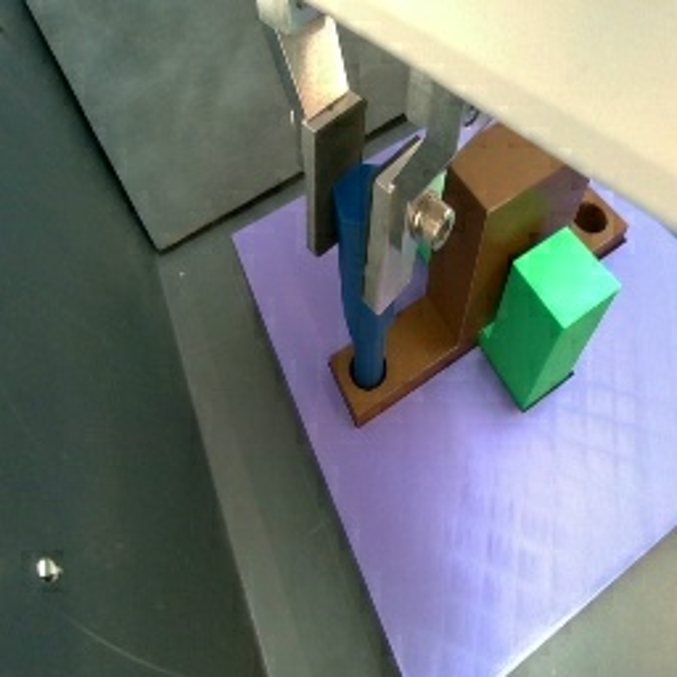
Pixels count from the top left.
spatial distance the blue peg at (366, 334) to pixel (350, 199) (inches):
2
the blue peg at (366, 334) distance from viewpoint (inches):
7
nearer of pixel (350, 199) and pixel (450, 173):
pixel (350, 199)
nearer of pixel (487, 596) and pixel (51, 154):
pixel (487, 596)
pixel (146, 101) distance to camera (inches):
13
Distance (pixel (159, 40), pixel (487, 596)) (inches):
14
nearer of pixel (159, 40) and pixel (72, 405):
pixel (72, 405)
